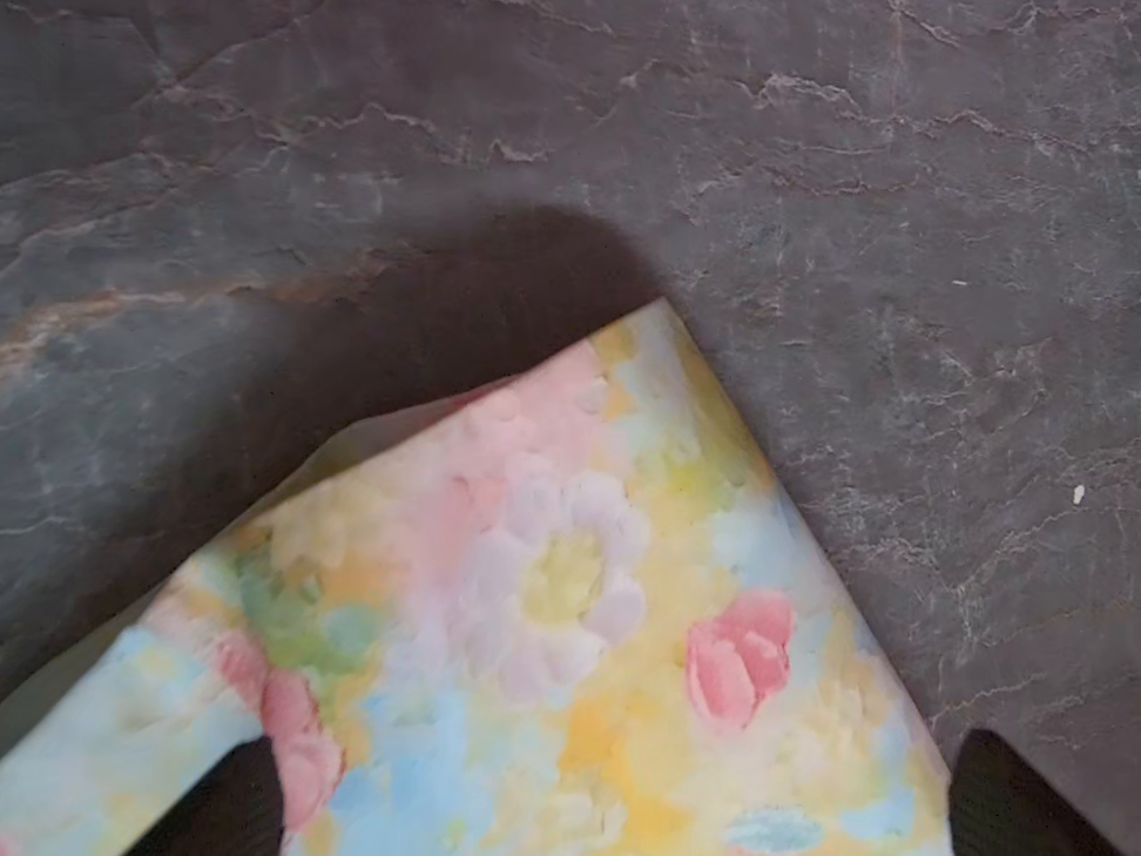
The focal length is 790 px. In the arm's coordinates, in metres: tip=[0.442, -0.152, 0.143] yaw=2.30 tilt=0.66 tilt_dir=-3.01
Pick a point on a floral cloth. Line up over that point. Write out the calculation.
Floral cloth: pixel (533, 634)
Going straight down, the gripper lands at: (454, 609)
Offset right in the picture ≈ 0.020 m
Offset up in the picture ≈ -0.008 m
Picture right, in the arm's axes = (cos(yaw), sin(yaw)) = (cos(2.30), sin(2.30)) = (-0.666, 0.746)
Picture up, in the arm's axes = (-sin(yaw), cos(yaw)) = (-0.746, -0.666)
Move = offset right × picture right + offset up × picture up = 0.020 × (-0.666, 0.746) + (-0.008) × (-0.746, -0.666) = (-0.007, 0.020) m
New position = tip + move = (0.442, -0.152) + (-0.007, 0.020) = (0.435, -0.132) m
Distance to move = √((-0.007)² + 0.020²) = 0.021 m
Lined up before moving (within 0.02 m)? 0.021 ≥ 0.02, so no
